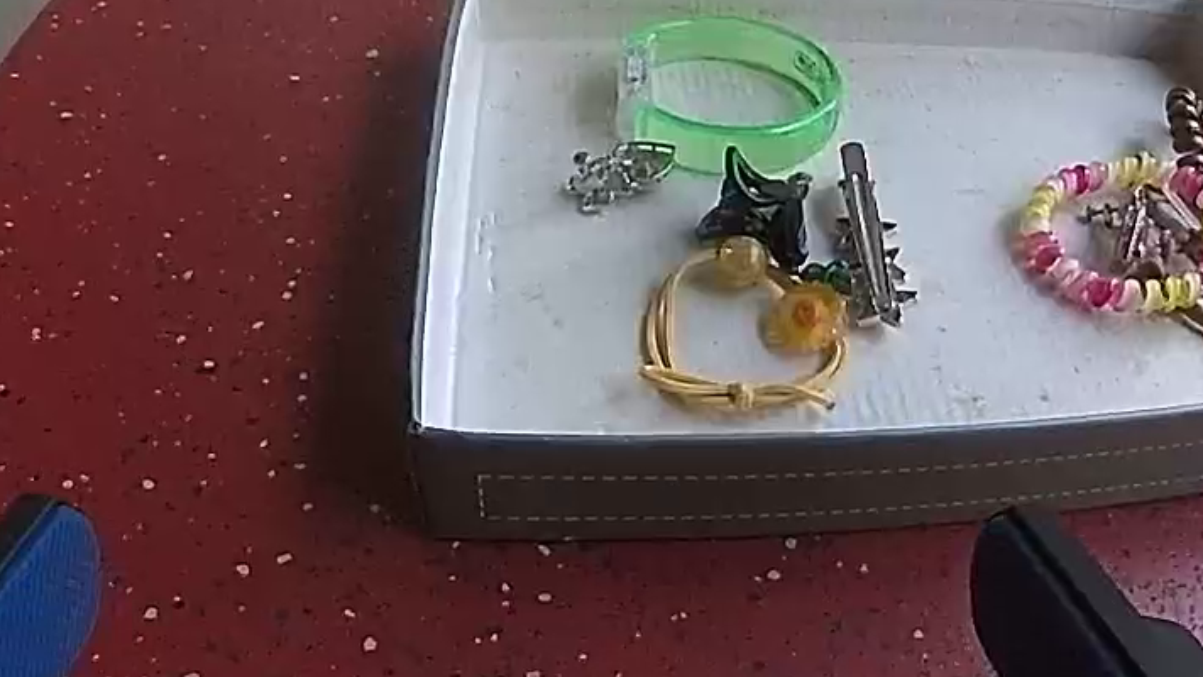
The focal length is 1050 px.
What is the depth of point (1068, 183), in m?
0.285
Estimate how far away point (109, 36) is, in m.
0.392
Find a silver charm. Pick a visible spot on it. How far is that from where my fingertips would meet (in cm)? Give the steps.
Where the fingertips would meet: at (527, 474), depth ~ 13.1 cm
Silver charm: at (616, 171), depth ~ 29.9 cm
Forward = object depth - fingertip depth = 29.9 - 13.1 = 16.8 cm
Right of the fingertips ~ 2.5 cm
Down from the fingertips ~ -4.4 cm
Distance = sqrt(forward**2 + right**2 + down**2) = sqrt(16.8**2 + 2.5**2 + (-4.4)**2) = 17.5 cm
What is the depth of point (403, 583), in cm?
20.6
